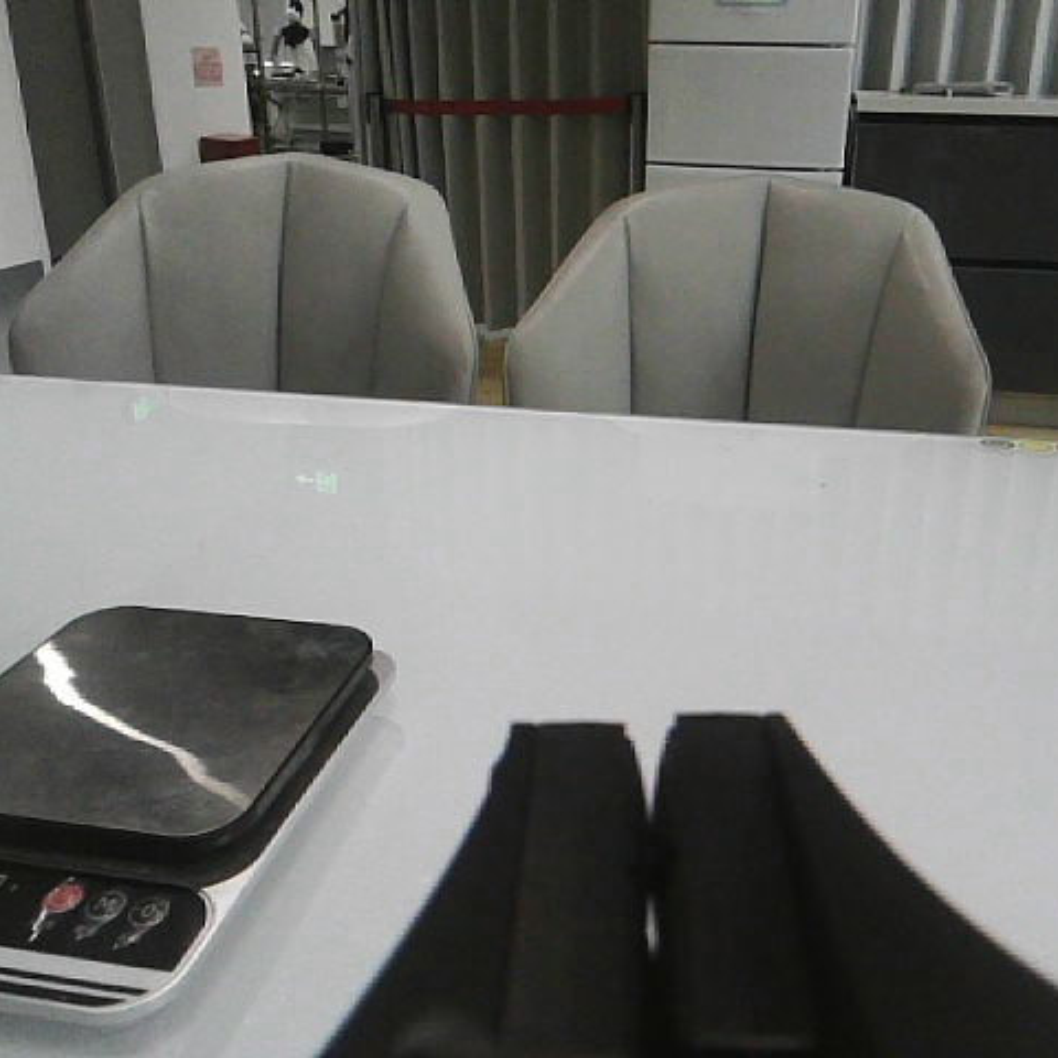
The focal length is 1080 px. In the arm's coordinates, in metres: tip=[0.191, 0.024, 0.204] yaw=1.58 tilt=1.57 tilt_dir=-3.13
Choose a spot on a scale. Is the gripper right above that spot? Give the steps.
Scale: pixel (117, 783)
Spot straight below the gripper: (651, 801)
Error right in the image ≈ -0.180 m
Error up in the image ≈ 0.218 m
Image right, in the arm's axes = (cos(yaw), sin(yaw)) = (cos(1.58), sin(1.58)) = (-0.009, 1.000)
Image up, in the arm's axes = (-sin(yaw), cos(yaw)) = (-1.000, -0.009)
Move = error right × image right + error up × image up = -0.180 × (-0.009, 1.000) + 0.218 × (-1.000, -0.009) = (-0.216, -0.182) m
Goal = tip + move = (0.191, 0.024) + (-0.216, -0.182) = (-0.025, -0.158) m
Distance to move = √((-0.216)² + (-0.182)²) = 0.282 m
Lined up (within 0.02 m)? 0.282 ≥ 0.02, so no
